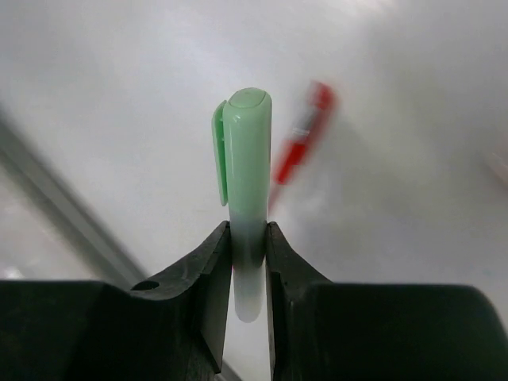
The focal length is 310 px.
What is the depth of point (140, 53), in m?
0.221
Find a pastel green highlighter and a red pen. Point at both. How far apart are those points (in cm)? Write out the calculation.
Pastel green highlighter: pixel (242, 119), depth: about 9.7 cm
Red pen: pixel (305, 134), depth: about 19.7 cm
Gap across the image: about 3.6 cm
Depth gap = 19.7 - 9.7 = 10.0 cm
Straight-line distance = sqrt(gap across the image^2 + depth gap^2) = sqrt(3.6^2 + 10.0^2) = 10.6 cm
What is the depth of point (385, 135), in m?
0.179
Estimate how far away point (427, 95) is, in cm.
16.4
